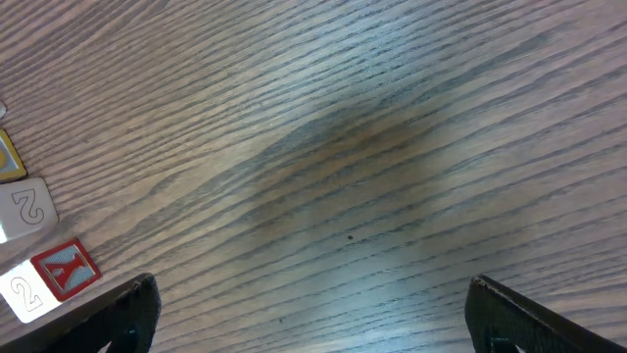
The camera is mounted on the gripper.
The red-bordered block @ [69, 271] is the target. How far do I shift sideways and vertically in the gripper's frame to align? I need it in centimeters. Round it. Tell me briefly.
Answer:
Move 14 centimeters to the left and 6 centimeters down.
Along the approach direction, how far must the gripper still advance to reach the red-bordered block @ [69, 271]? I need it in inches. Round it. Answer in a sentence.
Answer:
The forward offset of the red-bordered block @ [69, 271] from the gripper's fingertips along the tool axis is 3 inches.
